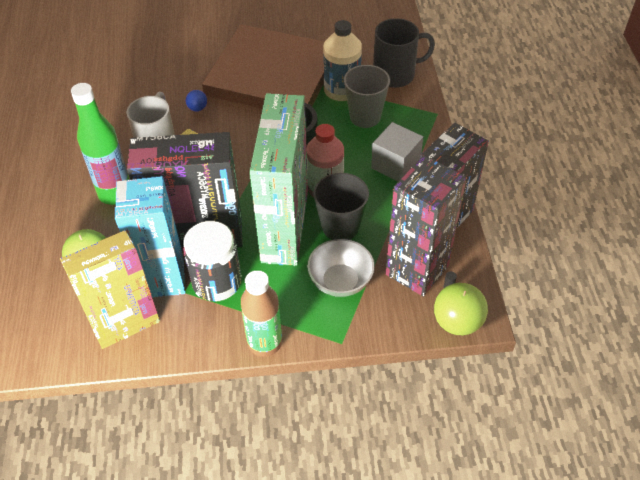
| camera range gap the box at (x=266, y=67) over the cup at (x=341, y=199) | 0.7 ft |
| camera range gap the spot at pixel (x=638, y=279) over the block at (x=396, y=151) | 2.7 ft |
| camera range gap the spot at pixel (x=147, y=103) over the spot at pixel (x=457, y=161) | 0.8 ft |
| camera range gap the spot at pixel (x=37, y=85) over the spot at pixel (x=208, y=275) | 1.2 ft |
